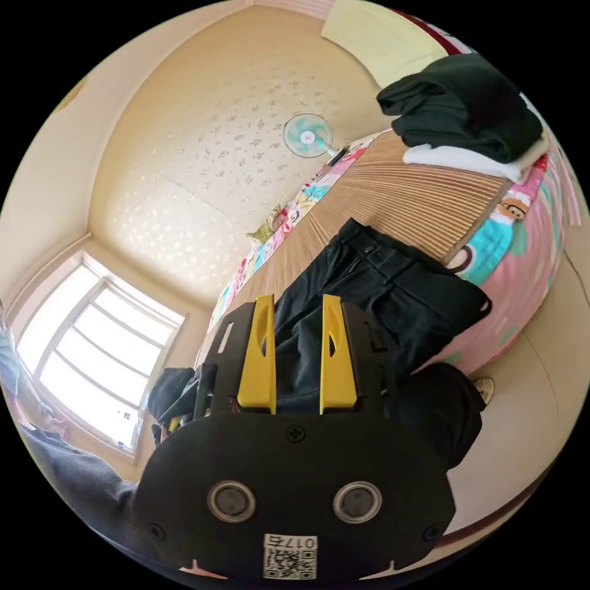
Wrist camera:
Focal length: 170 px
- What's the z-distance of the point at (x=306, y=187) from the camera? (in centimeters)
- 123.9 cm.
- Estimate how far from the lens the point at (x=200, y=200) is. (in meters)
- 1.335 m.
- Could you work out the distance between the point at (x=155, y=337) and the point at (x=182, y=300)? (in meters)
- 0.584 m.
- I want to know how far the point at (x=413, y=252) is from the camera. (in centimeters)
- 20.2 cm.
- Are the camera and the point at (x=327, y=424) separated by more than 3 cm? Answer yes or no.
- Yes.
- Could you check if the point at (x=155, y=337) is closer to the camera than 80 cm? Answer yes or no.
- No.
